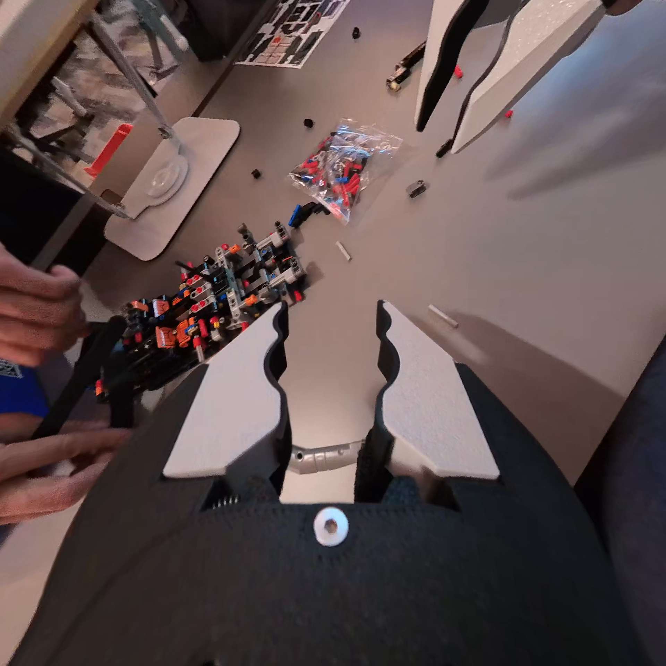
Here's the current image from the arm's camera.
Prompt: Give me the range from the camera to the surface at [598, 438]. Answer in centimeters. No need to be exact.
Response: around 15 cm

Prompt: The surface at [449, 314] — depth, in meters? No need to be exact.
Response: around 0.20 m

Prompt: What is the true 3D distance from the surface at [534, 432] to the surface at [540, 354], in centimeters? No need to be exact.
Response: around 5 cm

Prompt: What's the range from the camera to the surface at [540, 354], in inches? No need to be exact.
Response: around 7 in

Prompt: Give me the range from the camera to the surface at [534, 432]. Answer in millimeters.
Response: around 162 mm

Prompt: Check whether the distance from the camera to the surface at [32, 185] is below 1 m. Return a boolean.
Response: true

